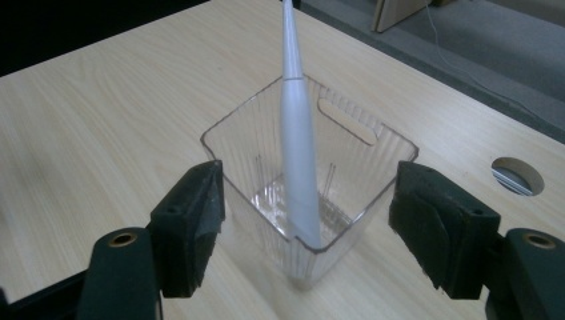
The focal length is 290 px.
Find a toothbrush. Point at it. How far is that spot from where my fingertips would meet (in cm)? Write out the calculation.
Where the fingertips would meet: pixel (304, 182), depth ≈ 11.2 cm
Toothbrush: pixel (297, 130), depth ≈ 20.2 cm
Forward = object depth - fingertip depth = 20.2 - 11.2 = 9.0 cm
Right of the fingertips ≈ 0.2 cm
Down from the fingertips ≈ -3.0 cm
Total distance = √(forward² + right² + down²) = √(9.0² + 0.2² + (-3.0)²) = 9.5 cm
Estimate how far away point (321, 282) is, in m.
0.235
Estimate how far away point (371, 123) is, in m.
0.189
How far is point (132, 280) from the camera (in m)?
0.052
